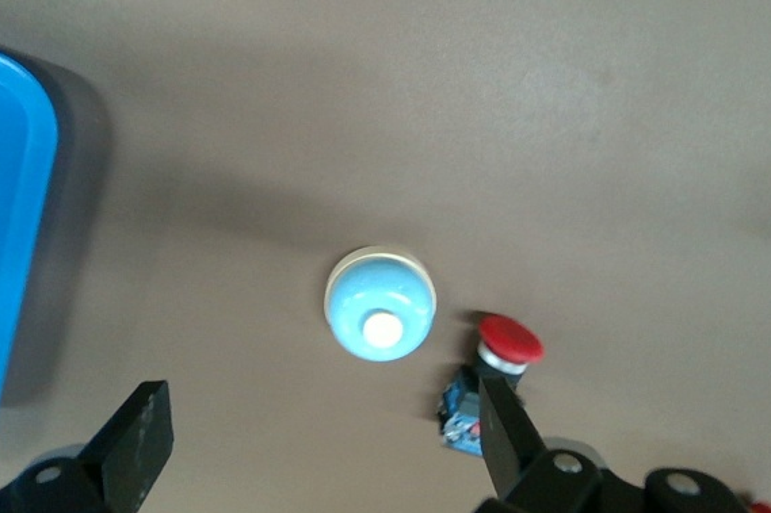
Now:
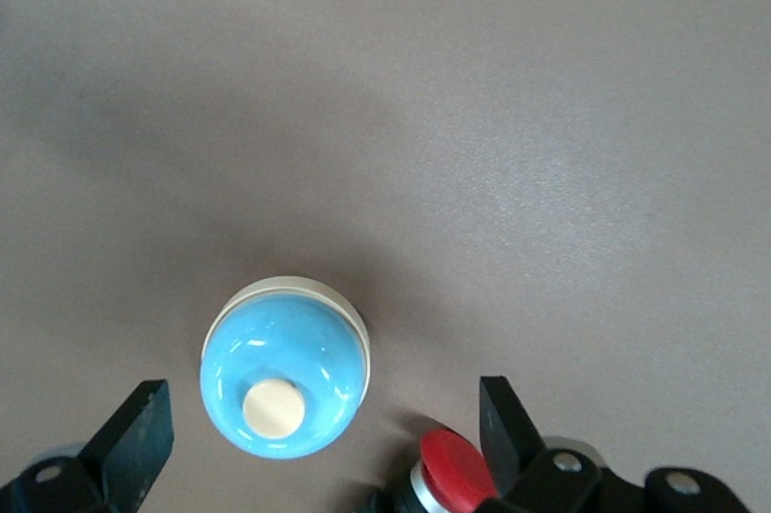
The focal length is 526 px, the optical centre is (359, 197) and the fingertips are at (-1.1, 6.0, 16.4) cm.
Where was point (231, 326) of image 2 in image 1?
[340, 290]
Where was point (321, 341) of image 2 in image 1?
[398, 283]
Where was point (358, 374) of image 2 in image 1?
[427, 296]
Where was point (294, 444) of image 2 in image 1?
[401, 347]
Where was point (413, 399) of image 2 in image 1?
[468, 302]
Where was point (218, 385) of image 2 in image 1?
[344, 325]
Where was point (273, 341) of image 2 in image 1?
[368, 292]
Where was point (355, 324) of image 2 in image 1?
[416, 265]
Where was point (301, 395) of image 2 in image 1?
[396, 317]
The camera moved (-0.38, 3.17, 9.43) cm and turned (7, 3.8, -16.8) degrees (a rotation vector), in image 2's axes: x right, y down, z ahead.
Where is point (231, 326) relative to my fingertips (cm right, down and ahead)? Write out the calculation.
Same point in image 1: (340, 290)
Lens distortion: small
With the camera's turn undone = (340, 290) rotated by (-7, -3.8, 16.8) degrees = (268, 343)
Parallax in x = 268 - 231 = 37 px
Pixels from centre = 268 - 359 = -91 px
Depth = (focal length * move right - pixels from centre * move ahead) / parallax = (526 * (-0.38) - (-91) * 9.43) / 37 = (-199.88 - (-858.13)) / 37 = 658.25 / 37 = 17.8 cm
Right of the camera = (x - centre x) * depth / focal length = (231 - 359) * 17.8 / 526 = -4.3 cm
Down from the camera = (y - centre y) * depth / focal length = (326 - 197) * 17.8 / 526 = 4.4 cm
From the fingertips = (right, down, depth) - fingertips = (-4.3, 4.4, 17.8) - (-1.1, 6.0, 16.4) = (-3.2, -1.6, 1.4) cm
Between the fingers? no
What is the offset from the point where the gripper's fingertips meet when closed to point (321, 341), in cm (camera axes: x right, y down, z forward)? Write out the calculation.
Same point in image 1: (398, 283)
Lens distortion: small, but the shift is too small to rely on once the turn is undone
Estimated depth ~ 17.4 cm
Right of the camera = (x - centre x) * depth / focal length = (321 - 359) * 17.4 / 526 = -1.3 cm
Down from the camera = (y - centre y) * depth / focal length = (341 - 197) * 17.4 / 526 = 4.8 cm
From the fingertips = (right, down, depth) - fingertips = (-1.3, 4.8, 17.4) - (-1.1, 6.0, 16.4) = (-0.2, -1.2, 1.0) cm
Between the fingers? maybe
